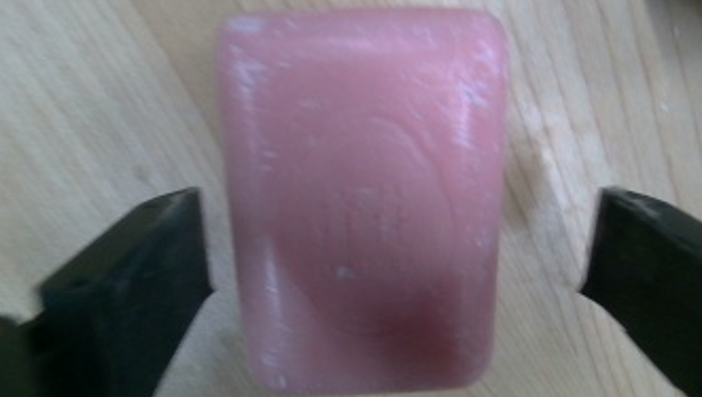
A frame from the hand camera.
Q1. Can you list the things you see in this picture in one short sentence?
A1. I see a pink bar of soap, a wooden surface and two dark gripper fingers.

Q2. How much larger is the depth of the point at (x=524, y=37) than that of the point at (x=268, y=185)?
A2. 23 millimetres

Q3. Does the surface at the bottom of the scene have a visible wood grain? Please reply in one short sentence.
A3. Yes, the surface shows a wood grain.

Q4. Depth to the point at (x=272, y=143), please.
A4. 75 millimetres

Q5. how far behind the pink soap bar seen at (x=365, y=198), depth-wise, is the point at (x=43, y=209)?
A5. 44 millimetres

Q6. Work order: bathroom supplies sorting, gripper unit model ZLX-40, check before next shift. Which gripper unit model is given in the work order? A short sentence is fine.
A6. The work order gives the gripper unit model as ZLX-40.

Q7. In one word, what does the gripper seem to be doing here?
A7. Grasping

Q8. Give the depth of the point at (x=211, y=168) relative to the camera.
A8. 110 millimetres

